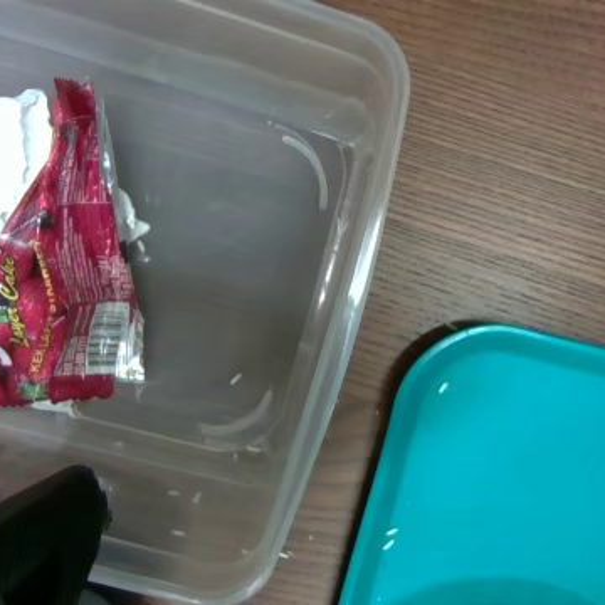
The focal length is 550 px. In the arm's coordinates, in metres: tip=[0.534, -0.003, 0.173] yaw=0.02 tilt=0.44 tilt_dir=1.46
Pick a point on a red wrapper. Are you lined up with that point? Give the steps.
Red wrapper: at (54, 320)
Spot straight below the gripper: (340, 364)
Error right in the image ≈ -0.119 m
Error up in the image ≈ 0.023 m
Image right, in the arm's axes = (cos(yaw), sin(yaw)) = (cos(0.02), sin(0.02)) = (1.000, 0.020)
Image up, in the arm's axes = (-sin(yaw), cos(yaw)) = (-0.020, 1.000)
Move = error right × image right + error up × image up = -0.119 × (1.000, 0.020) + 0.023 × (-0.020, 1.000) = (-0.119, 0.021) m
Target = tip + move = (0.534, -0.003) + (-0.119, 0.021) = (0.415, 0.018) m
Length of the move = √((-0.119)² + 0.021²) = 0.121 m
Lined up (within 0.02 m)? 0.121 ≥ 0.02, so no
